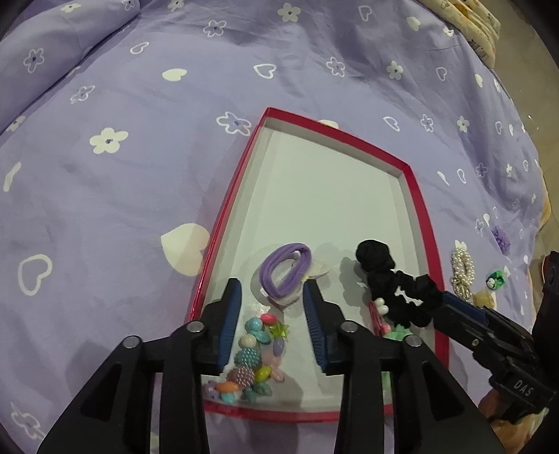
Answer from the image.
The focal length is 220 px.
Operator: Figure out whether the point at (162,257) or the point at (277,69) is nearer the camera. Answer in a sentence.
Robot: In this photo, of the point at (277,69) and the point at (162,257), the one closer to the camera is the point at (162,257).
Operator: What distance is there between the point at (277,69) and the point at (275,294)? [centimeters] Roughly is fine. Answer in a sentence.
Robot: Going straight from the point at (277,69) to the point at (275,294) covers 34 cm.
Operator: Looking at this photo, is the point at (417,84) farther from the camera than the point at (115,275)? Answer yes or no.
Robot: yes
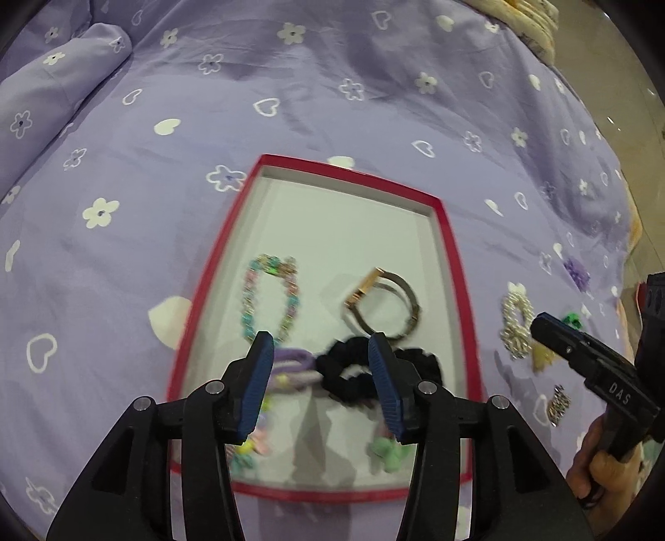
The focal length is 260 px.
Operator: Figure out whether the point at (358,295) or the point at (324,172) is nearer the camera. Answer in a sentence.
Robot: In this photo, of the point at (324,172) and the point at (358,295), the one closer to the camera is the point at (358,295).
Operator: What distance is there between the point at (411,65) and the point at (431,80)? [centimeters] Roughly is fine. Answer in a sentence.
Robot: Going straight from the point at (411,65) to the point at (431,80) covers 5 cm.
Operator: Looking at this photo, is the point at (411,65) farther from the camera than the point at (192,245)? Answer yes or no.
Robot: yes
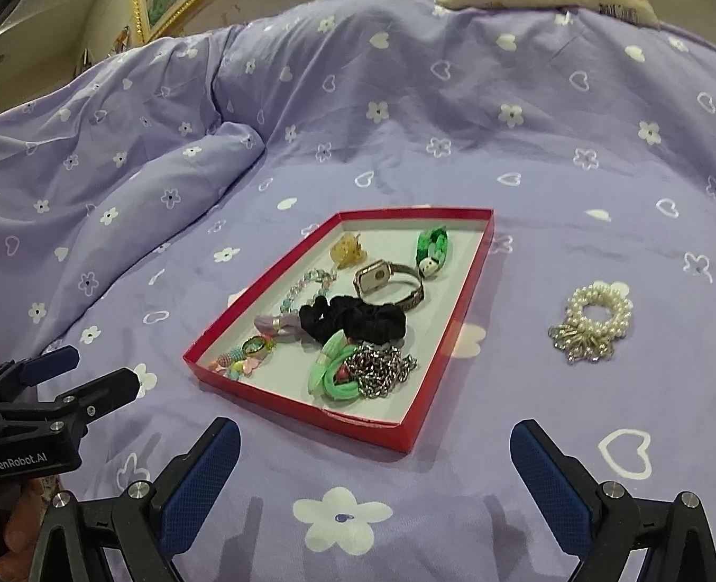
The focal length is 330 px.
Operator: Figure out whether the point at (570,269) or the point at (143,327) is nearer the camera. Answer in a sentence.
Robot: In this photo, of the point at (143,327) and the point at (570,269), the one closer to the camera is the point at (570,269).
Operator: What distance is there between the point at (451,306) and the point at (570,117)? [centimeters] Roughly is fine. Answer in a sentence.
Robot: Going straight from the point at (451,306) to the point at (570,117) covers 43 cm.
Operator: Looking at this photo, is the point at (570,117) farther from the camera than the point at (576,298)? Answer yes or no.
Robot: yes
